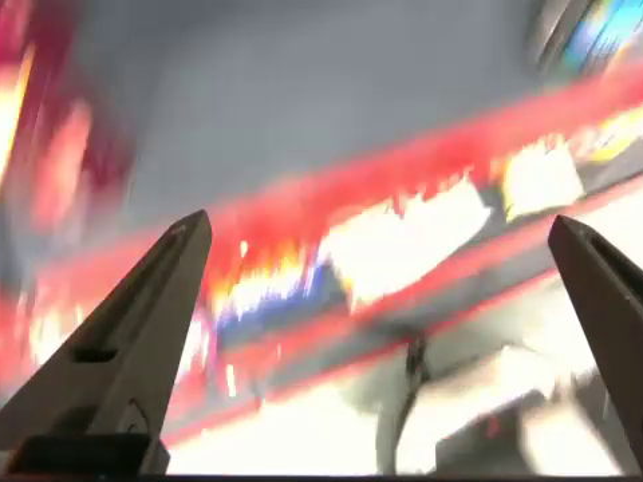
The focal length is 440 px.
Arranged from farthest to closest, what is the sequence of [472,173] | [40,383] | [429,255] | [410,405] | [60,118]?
[410,405] → [429,255] → [472,173] → [60,118] → [40,383]

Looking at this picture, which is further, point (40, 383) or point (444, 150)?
point (444, 150)

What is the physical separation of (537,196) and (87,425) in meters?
0.757

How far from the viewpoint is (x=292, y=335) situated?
66.6 cm

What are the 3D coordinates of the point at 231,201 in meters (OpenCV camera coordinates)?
(-0.054, -0.023, 0.267)

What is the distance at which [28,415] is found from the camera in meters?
0.070

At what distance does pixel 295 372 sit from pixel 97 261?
82.0cm

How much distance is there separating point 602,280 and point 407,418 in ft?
3.244

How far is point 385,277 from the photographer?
67.8 centimetres

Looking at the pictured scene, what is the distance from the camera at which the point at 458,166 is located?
307mm

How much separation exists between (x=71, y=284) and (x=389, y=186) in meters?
0.202

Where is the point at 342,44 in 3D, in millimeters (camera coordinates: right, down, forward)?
(15, -139, 313)

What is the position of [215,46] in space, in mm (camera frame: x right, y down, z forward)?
(-74, -136, 313)

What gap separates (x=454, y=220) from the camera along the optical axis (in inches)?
27.06

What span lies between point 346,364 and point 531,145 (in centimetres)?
81.4

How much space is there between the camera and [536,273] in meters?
1.126

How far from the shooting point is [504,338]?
1.160 meters

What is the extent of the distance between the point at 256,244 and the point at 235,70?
0.121 m

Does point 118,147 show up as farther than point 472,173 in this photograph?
No

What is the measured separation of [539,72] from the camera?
0.984 feet

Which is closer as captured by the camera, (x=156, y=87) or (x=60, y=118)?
(x=60, y=118)

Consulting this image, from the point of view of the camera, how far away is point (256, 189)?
27.0 centimetres

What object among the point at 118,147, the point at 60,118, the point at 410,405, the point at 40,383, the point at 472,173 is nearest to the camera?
the point at 40,383
